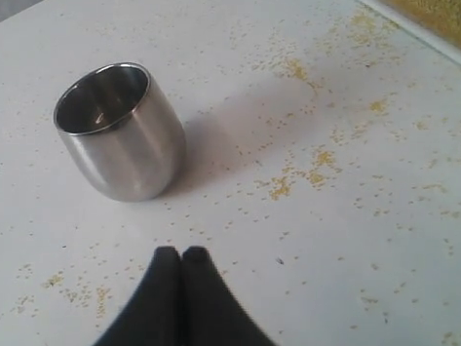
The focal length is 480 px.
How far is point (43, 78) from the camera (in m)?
0.514
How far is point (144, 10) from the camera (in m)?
0.537
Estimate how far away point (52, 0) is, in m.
0.674
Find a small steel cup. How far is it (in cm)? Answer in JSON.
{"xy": [118, 124], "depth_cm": 27.7}
